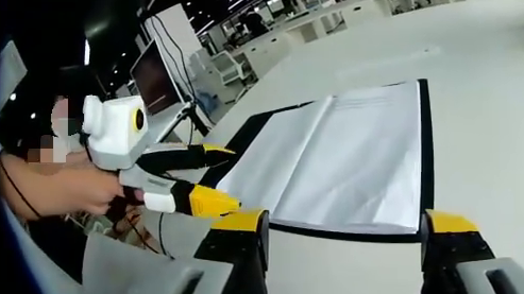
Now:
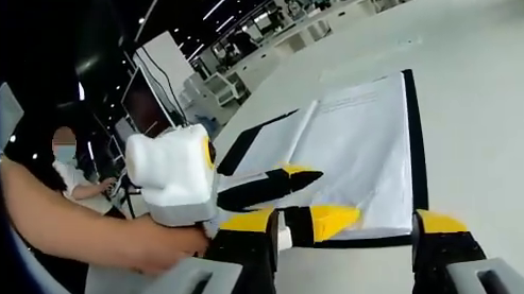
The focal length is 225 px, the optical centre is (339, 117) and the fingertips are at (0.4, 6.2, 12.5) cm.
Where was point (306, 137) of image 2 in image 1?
[321, 131]
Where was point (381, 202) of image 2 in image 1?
[391, 200]
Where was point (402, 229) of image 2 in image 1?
[409, 228]
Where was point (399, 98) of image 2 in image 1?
[413, 105]
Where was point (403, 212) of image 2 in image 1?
[411, 212]
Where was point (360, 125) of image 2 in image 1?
[375, 127]
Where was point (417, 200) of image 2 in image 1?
[424, 200]
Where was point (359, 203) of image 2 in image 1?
[370, 200]
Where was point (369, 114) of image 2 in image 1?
[384, 117]
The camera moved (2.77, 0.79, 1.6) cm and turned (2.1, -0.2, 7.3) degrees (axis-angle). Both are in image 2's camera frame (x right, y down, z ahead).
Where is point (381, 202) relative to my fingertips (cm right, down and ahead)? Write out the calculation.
In image 1: (391, 200)
Lens distortion: too large to triangulate
Estimated depth ~ 19.9 cm
Right of the camera ~ 3.9 cm
Down from the camera ~ 8.0 cm
Offset = (right, down, depth) - fingertips = (3.9, 8.0, 19.9) - (0.4, 6.2, 12.5) = (3.5, 1.8, 7.4) cm
Is that point where the fingertips would close? no
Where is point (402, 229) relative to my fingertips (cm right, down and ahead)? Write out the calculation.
In image 1: (409, 228)
Lens distortion: too large to triangulate
Estimated depth ~ 17.1 cm
Right of the camera ~ 5.4 cm
Down from the camera ~ 9.7 cm
Offset = (right, down, depth) - fingertips = (5.4, 9.7, 17.1) - (0.4, 6.2, 12.5) = (5.0, 3.5, 4.6) cm
Is that point where the fingertips would close? no
